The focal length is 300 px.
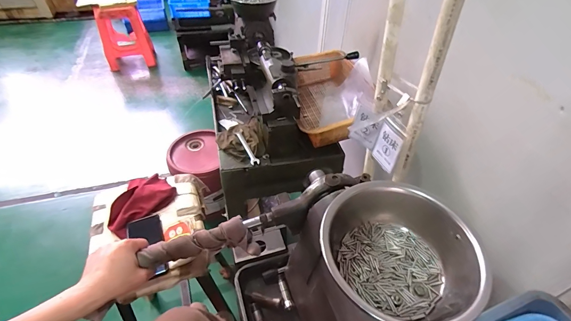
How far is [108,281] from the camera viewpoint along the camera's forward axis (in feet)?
1.325

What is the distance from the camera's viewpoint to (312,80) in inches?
47.51

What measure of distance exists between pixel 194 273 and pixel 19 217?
1.481 m

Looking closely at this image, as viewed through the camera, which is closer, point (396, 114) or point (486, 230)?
point (396, 114)

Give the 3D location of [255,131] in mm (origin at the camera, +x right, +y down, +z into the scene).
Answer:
(-90, -89, 934)

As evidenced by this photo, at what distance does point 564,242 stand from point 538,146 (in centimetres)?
20.4

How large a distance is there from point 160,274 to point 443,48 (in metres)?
0.670

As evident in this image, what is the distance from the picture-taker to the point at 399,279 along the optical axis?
36.6cm

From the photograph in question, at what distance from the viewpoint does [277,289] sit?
2.155ft

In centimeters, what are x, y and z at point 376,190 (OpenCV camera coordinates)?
(11.9, 4.0, 39.4)

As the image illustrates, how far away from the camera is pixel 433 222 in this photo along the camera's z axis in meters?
0.383

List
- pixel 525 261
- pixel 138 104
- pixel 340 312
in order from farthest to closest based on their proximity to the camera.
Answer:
pixel 138 104 > pixel 525 261 > pixel 340 312

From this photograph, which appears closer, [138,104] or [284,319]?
[284,319]

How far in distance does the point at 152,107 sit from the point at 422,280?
2604mm

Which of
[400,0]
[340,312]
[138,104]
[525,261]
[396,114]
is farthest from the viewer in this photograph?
[138,104]

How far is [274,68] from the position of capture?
0.826 m

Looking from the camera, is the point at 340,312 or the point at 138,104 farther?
the point at 138,104

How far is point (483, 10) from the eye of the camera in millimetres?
605

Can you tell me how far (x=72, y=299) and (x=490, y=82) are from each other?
2.775 feet

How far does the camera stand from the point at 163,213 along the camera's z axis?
767 mm

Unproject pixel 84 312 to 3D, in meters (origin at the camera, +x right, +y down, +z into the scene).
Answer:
(-0.248, 0.188, 0.379)

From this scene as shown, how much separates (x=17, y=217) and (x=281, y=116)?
5.313 ft

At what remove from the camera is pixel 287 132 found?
869 millimetres
